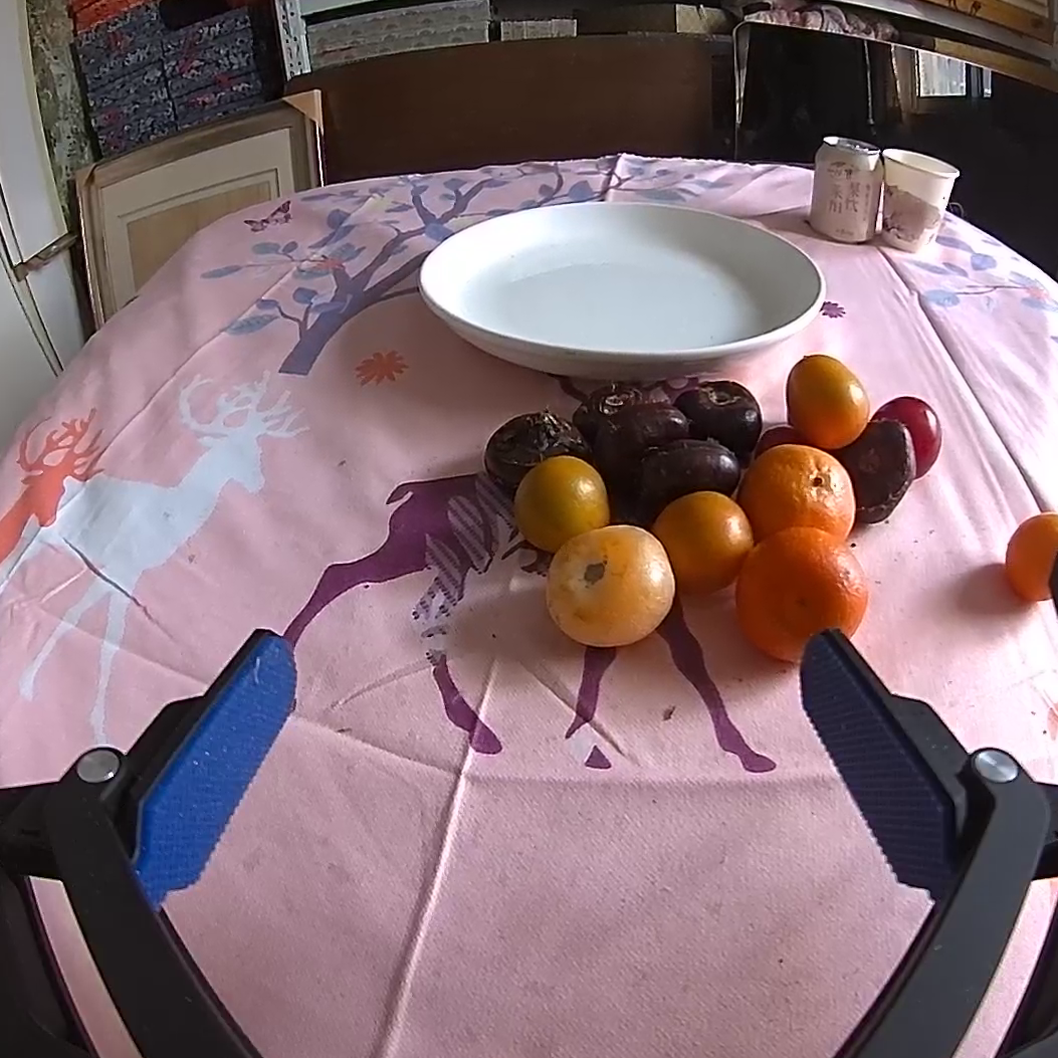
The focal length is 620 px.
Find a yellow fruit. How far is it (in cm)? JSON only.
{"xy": [563, 498], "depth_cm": 22.6}
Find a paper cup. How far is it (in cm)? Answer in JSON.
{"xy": [919, 181], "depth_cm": 42.2}
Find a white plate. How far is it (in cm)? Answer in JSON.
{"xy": [591, 290], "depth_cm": 40.3}
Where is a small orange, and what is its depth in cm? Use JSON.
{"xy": [803, 585], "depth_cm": 18.1}
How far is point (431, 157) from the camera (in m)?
1.170
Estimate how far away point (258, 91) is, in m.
1.117
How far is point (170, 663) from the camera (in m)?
0.204
